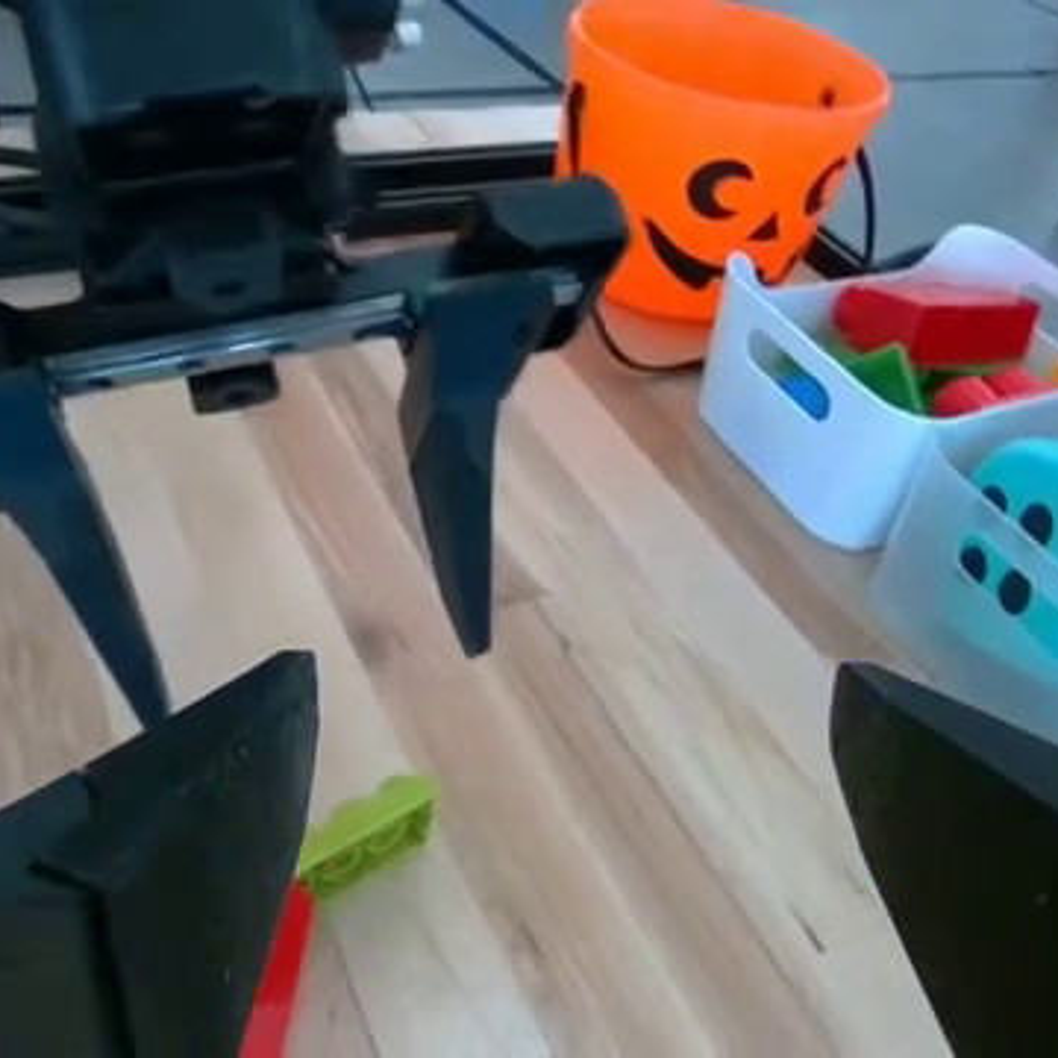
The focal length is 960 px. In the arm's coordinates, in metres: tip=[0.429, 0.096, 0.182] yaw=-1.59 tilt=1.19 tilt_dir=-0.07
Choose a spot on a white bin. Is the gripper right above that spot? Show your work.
White bin: pixel (830, 459)
Going straight down, the gripper lands: below the image
Error right in the image: about 0.155 m
Error up in the image: about 0.258 m
Image right, in the arm's axes = (cos(yaw), sin(yaw)) = (cos(-1.59), sin(-1.59)) = (-0.019, -1.000)
Image up, in the arm's axes = (-sin(yaw), cos(yaw)) = (1.000, -0.019)
Move = error right * image right + error up * image up = 0.155 * (-0.019, -1.000) + 0.258 * (1.000, -0.019) = (0.255, -0.160) m
Target = tip + move = (0.429, 0.096) + (0.255, -0.160) = (0.684, -0.064) m
Length of the move = sqrt(0.255^2 + (-0.160)^2) = 0.301 m
Lined up (within 0.02 m)? 0.301 >= 0.02, so no
